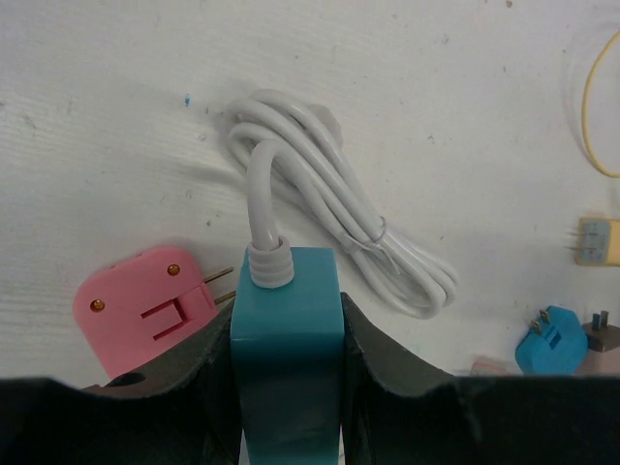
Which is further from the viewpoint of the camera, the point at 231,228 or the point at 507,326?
the point at 507,326

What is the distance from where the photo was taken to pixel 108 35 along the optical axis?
0.174m

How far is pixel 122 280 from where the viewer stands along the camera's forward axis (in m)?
0.172

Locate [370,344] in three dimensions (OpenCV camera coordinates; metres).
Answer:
(0.013, 0.027, 0.093)

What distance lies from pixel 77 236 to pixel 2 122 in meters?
0.057

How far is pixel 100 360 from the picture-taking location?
17.1 cm

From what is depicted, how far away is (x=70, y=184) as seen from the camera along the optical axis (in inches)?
6.82

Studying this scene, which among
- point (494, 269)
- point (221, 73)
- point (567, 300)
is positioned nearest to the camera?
point (221, 73)

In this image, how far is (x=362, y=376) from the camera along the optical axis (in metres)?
0.078

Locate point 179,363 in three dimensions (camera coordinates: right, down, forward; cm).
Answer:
(-3.0, 2.8, 8.2)

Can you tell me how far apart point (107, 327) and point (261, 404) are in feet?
0.325

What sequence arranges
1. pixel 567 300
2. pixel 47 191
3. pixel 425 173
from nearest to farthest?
pixel 47 191
pixel 425 173
pixel 567 300

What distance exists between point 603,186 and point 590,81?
0.319 ft

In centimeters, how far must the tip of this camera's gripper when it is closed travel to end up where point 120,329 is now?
8.8

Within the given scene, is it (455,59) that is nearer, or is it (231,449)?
(231,449)

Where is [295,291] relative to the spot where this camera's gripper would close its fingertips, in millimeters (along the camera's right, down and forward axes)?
(2, -8, -36)

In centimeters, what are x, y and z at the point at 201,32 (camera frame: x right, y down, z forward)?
(-5.8, -10.4, 19.1)

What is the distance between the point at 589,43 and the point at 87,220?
0.404 m

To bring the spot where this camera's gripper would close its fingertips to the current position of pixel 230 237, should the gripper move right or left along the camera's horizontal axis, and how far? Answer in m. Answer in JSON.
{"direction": "left", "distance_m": 0.039}

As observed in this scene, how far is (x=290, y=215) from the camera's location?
0.720 ft

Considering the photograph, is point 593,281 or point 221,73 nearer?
point 221,73

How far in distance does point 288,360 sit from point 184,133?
0.138 m

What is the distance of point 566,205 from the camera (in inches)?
12.83

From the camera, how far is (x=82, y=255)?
0.582ft

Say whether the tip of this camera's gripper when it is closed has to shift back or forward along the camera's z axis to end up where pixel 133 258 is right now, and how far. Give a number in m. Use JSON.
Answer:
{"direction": "forward", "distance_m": 0.038}

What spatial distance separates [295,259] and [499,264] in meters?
0.229

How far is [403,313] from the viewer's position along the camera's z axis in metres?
0.251
